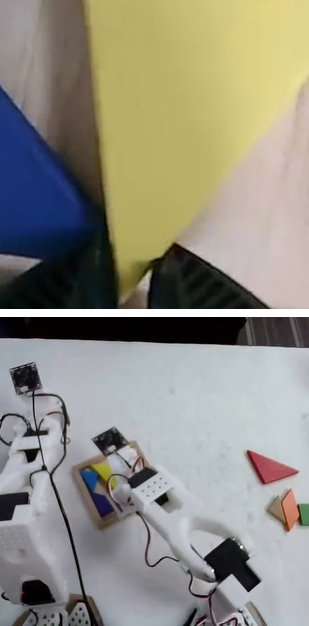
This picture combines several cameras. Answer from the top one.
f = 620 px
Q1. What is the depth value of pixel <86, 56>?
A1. That's 129 millimetres.

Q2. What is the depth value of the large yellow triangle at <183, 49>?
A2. That's 121 millimetres.

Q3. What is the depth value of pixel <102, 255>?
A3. That's 122 millimetres.

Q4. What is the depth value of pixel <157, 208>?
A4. That's 126 millimetres.

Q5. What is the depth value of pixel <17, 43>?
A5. That's 129 millimetres.

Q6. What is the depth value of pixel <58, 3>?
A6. That's 127 millimetres.

